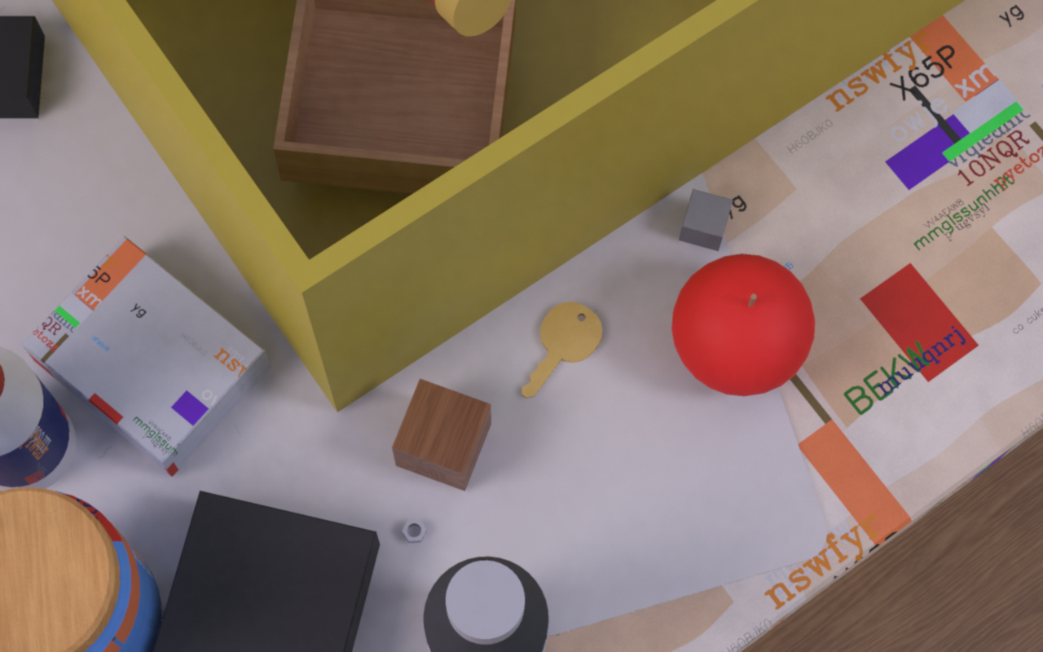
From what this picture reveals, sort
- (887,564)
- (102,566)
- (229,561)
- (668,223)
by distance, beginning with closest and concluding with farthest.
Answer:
1. (102,566)
2. (229,561)
3. (668,223)
4. (887,564)

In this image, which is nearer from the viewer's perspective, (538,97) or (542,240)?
(542,240)

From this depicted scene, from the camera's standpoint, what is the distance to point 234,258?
0.914 m

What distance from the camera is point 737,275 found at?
2.852ft

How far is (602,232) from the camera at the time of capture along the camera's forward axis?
3.041 ft

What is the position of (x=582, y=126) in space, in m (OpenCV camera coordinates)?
(0.024, -0.080, 0.783)

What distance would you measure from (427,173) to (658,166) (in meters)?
0.106

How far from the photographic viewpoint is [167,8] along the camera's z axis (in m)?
0.967

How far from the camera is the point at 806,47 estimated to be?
87.9cm

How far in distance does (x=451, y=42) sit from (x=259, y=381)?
0.608ft

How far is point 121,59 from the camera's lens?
838mm

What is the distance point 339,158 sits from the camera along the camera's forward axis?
881 millimetres

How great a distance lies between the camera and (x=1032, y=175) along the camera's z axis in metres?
0.949

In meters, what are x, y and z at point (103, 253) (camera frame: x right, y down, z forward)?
(-0.199, -0.035, 0.930)

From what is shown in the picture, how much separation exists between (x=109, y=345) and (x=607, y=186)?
236mm

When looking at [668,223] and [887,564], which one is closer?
[668,223]

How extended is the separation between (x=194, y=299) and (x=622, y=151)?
0.210 meters
